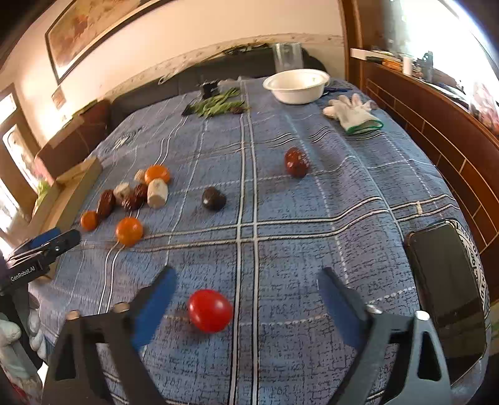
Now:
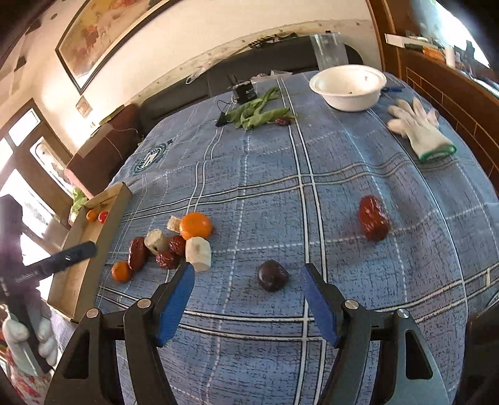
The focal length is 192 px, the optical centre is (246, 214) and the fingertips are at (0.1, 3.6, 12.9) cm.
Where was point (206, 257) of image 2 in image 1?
[163, 192]
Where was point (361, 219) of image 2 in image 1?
[286, 162]
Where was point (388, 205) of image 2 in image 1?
[311, 157]
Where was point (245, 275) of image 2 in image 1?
[193, 204]
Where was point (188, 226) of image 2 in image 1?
[151, 173]
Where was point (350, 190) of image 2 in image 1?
[281, 149]
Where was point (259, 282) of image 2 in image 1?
[203, 205]
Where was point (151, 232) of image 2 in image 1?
[119, 185]
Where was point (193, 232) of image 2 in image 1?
[154, 177]
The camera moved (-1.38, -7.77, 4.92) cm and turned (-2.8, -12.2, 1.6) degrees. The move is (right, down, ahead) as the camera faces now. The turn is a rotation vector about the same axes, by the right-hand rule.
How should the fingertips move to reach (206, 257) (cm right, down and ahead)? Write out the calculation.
Match in image 1: (163, 192)
Lens distortion: small
Corrected for the turn = (163, 192) rotated by (2.8, 12.2, -1.6) degrees = (207, 186)
Shift in y = 186 − 257 = -71 px
Pixels from centre = 186 − 214 = -28 px
Depth = (focal length × move down − pixels from centre × move ahead) / shift = (192 × (-7.77) − (-28) × 4.92) / (-71) = (-1491.84 − (-137.76)) / (-71) = -1354.08 / (-71) = 19.1 cm
Right of the camera ≈ -4.1 cm
Down from the camera ≈ 4.4 cm
From the fingertips = (right, down, depth) − fingertips = (-4.1, 4.4, 19.1) − (0.1, 3.6, 12.9) = (-4.2, 0.8, 6.2) cm
Is that point where the fingertips would close? no
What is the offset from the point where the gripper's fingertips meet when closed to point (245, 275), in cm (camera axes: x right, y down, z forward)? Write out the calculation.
Match in image 1: (193, 204)
Lens distortion: small
Corrected for the turn = (193, 204) rotated by (2.8, 12.2, -1.6) degrees = (235, 196)
Shift in y = 196 − 275 = -79 px
Pixels from centre = 196 − 214 = -18 px
Depth = (focal length × move down − pixels from centre × move ahead) / shift = (192 × (-7.77) − (-18) × 4.92) / (-79) = (-1491.84 − (-88.56)) / (-79) = -1403.28 / (-79) = 17.8 cm
Right of the camera ≈ -0.1 cm
Down from the camera ≈ 5.8 cm
From the fingertips = (right, down, depth) − fingertips = (-0.1, 5.8, 17.8) − (0.1, 3.6, 12.9) = (-0.2, 2.2, 4.9) cm
Is that point where the fingertips would close? no
